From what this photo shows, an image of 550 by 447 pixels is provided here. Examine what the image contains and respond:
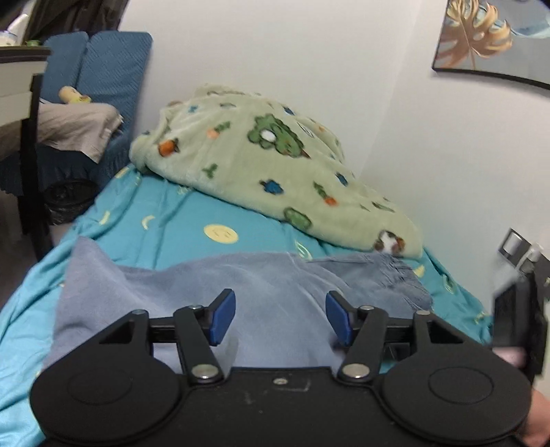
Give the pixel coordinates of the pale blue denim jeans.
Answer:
(268, 292)

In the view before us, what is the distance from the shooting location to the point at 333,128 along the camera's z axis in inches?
47.35

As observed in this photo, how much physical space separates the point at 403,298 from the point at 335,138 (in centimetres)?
93.5

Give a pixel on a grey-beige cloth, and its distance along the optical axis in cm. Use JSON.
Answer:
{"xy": [75, 129], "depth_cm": 56.8}

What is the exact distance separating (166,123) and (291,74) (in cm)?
71.1

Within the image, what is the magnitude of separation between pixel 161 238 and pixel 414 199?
94.3 centimetres

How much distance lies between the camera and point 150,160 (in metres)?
0.56

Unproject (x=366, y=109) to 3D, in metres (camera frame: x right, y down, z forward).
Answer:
(0.442, -0.659, 1.174)

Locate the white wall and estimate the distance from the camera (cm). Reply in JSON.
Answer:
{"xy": [395, 120], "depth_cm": 110.7}

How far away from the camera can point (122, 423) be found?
3.5 cm

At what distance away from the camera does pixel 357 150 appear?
1.28 metres

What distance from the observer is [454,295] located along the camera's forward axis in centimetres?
56.3

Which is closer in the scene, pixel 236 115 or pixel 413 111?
pixel 236 115

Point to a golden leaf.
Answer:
[481,34]

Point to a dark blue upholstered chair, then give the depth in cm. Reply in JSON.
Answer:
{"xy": [110, 68], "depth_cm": 75.5}

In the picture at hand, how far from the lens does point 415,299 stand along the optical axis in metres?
0.38

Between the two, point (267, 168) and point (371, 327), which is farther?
point (267, 168)

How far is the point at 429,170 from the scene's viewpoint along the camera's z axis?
882mm

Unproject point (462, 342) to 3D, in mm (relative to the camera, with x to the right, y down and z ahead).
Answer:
(61, 36, 64)

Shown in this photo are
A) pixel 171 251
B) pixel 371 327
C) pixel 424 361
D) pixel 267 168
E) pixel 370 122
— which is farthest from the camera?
pixel 370 122

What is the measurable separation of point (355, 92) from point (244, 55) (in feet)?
1.90

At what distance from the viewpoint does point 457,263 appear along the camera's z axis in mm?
705
